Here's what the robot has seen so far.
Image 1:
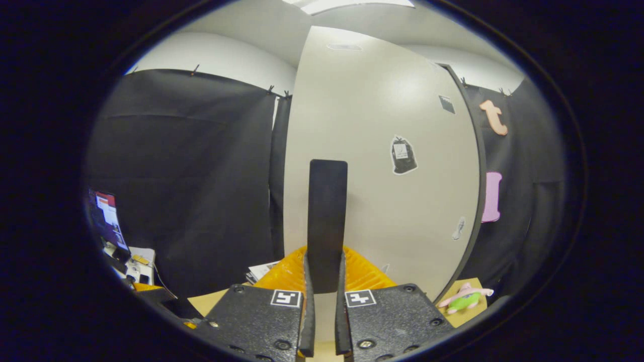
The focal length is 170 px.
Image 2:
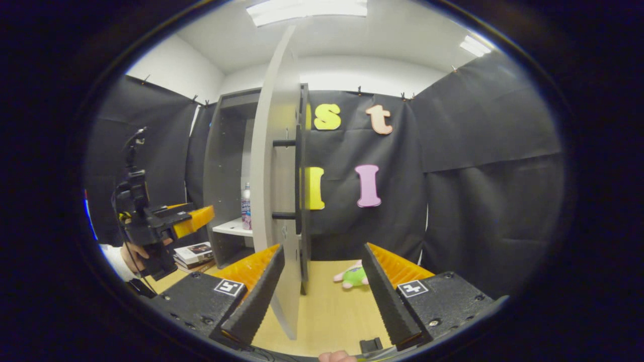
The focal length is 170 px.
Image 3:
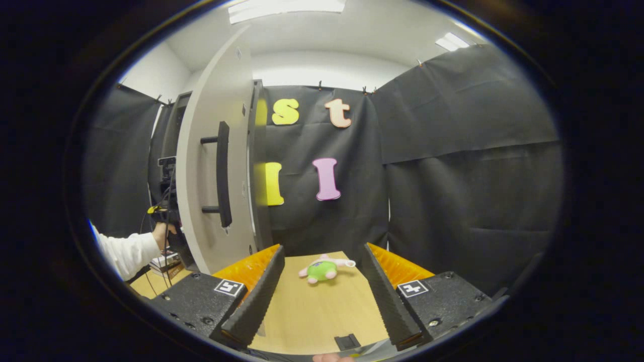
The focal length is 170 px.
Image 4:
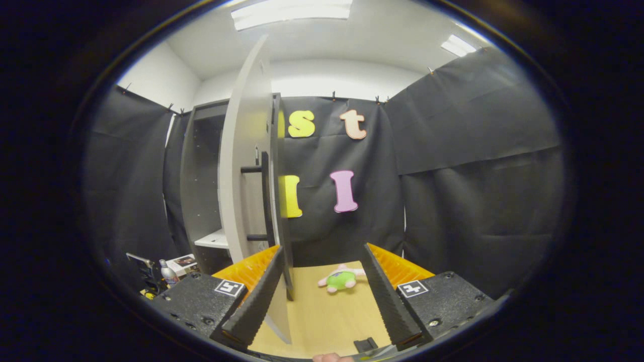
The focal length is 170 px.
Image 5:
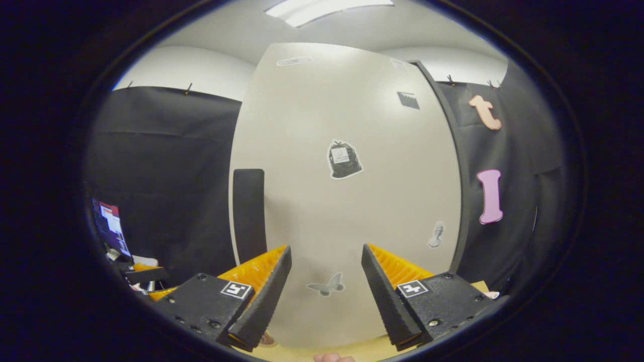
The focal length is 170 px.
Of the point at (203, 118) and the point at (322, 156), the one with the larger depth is the point at (203, 118).
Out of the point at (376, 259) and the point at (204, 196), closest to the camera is the point at (376, 259).
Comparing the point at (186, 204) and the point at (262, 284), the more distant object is the point at (186, 204).
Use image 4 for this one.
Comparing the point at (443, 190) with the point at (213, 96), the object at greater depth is the point at (213, 96).
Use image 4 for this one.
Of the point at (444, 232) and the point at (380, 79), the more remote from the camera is the point at (380, 79).
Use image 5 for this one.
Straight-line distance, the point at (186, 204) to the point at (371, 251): 1119 millimetres.
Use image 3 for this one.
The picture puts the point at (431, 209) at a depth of 674 millimetres.
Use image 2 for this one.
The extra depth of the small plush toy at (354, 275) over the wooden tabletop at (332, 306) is 127 millimetres.
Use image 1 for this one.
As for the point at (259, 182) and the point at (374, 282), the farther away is the point at (259, 182).
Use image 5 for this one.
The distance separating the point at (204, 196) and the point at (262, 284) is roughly 985 millimetres.
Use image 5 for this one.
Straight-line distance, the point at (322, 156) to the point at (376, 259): 147 millimetres.
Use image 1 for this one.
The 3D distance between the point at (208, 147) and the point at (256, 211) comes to 429 millimetres.
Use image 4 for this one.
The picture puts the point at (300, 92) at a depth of 1050 millimetres.
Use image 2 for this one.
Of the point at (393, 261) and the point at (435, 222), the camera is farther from the point at (435, 222).
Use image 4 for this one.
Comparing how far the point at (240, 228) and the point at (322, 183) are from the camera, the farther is the point at (322, 183).
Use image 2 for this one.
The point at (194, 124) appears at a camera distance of 867 millimetres.
